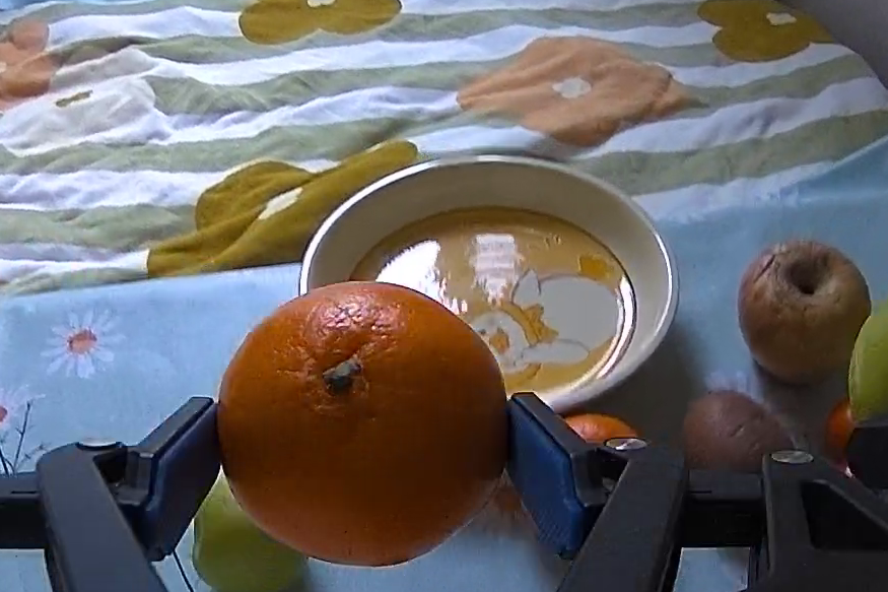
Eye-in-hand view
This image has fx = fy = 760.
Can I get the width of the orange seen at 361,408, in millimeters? Close to 53mm.
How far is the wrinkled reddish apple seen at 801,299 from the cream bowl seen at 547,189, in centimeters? Straight line: 17.6cm.
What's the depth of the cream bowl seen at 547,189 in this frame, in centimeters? Close to 45.4cm.
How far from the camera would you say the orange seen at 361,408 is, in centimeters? Maybe 12.7cm.
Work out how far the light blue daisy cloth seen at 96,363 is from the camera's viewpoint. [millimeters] 418mm or so.
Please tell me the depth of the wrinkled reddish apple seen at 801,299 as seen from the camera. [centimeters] 32.0cm from the camera.
